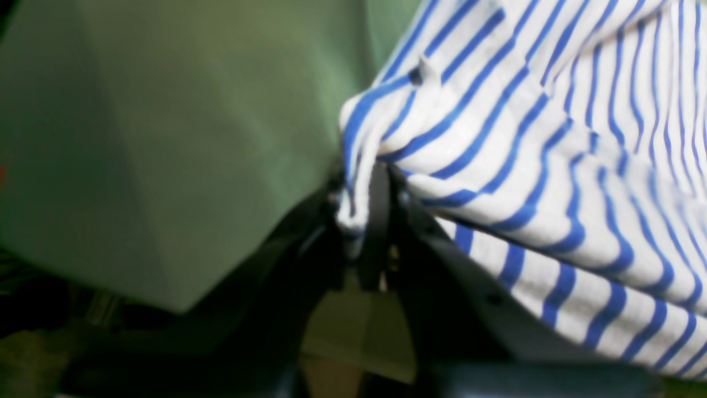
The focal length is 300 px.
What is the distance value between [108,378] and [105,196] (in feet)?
0.625

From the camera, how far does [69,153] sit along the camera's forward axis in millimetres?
186

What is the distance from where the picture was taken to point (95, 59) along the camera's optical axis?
0.193 m

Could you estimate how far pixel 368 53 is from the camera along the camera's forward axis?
0.208m

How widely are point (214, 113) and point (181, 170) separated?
42 millimetres

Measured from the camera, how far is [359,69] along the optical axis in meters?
0.206

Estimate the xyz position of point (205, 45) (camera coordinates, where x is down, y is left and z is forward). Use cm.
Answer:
(-10.5, 10.3, 19.9)

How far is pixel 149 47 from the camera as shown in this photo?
19.6 centimetres

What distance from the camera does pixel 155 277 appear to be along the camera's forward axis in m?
0.183

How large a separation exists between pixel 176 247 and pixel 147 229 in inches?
0.84

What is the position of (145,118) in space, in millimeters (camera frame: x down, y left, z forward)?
(-54, 139, 193)

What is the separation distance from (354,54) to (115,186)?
17.7 centimetres

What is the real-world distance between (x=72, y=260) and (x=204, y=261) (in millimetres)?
76

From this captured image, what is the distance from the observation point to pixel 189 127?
19.5cm

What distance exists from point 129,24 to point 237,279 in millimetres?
226

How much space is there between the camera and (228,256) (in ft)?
0.621

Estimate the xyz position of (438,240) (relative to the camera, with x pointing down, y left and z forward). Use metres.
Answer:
(0.010, -0.021, 0.079)

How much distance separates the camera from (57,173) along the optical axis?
0.602ft
